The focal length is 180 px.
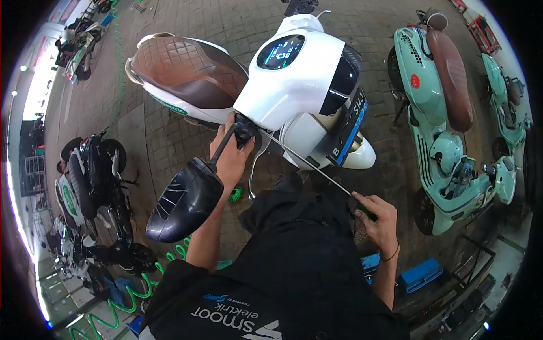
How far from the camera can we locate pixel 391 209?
1.023 feet

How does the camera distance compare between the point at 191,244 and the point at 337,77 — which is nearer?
the point at 337,77

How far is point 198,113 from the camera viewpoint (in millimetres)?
872

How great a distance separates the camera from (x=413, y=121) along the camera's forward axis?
87.8 centimetres

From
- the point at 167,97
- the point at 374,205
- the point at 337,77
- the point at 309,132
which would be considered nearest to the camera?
the point at 337,77

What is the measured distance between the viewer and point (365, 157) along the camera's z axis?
812 millimetres

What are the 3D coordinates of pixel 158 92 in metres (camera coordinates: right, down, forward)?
(-0.623, -0.419, 0.758)

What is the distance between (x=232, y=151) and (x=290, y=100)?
15.5 centimetres

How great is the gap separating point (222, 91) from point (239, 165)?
52.9 cm

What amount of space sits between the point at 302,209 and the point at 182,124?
5.030ft

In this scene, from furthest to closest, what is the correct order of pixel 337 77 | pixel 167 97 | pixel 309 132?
1. pixel 167 97
2. pixel 309 132
3. pixel 337 77

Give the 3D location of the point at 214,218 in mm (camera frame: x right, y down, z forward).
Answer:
(-114, 102, 332)

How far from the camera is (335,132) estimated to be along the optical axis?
0.524 m

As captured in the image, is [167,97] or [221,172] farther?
[167,97]

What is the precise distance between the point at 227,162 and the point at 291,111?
0.551 feet

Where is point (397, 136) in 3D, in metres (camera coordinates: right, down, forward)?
(1.082, -0.273, 1.181)

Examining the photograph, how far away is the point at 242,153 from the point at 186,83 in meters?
0.618

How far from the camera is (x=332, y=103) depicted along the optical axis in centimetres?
31.2

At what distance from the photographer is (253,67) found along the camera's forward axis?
1.214 ft

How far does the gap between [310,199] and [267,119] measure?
218 millimetres

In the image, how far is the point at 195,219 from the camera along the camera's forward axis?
192 millimetres

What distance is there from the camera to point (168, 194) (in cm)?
15.9

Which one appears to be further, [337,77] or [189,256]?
[189,256]
